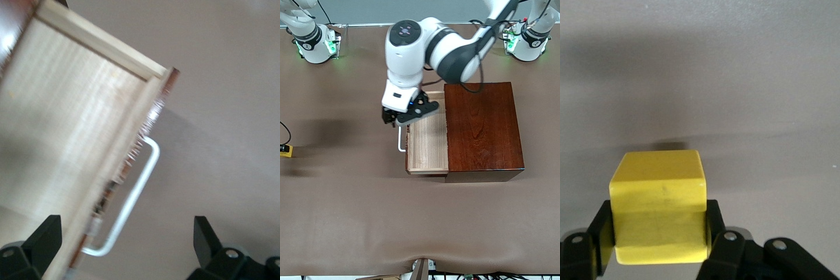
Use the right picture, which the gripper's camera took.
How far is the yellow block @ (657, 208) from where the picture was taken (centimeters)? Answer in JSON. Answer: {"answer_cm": 13.7}
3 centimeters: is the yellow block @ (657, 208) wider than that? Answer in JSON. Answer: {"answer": true}
